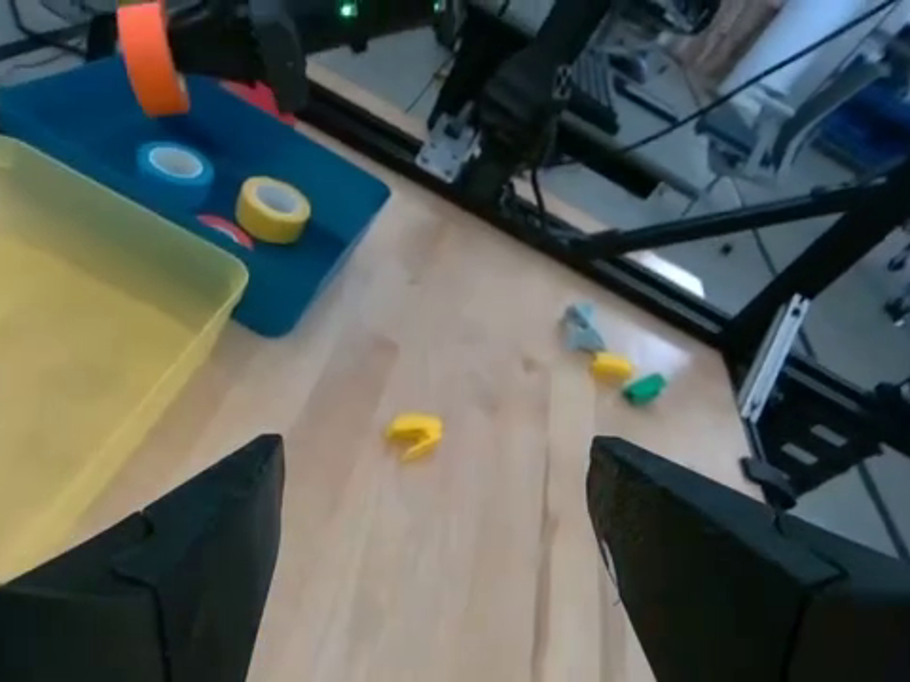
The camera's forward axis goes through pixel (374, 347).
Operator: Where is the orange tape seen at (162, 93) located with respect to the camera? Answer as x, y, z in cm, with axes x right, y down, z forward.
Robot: -13.1, -15.7, 37.7
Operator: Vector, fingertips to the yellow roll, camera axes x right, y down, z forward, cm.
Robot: -9.4, -13.8, 41.0
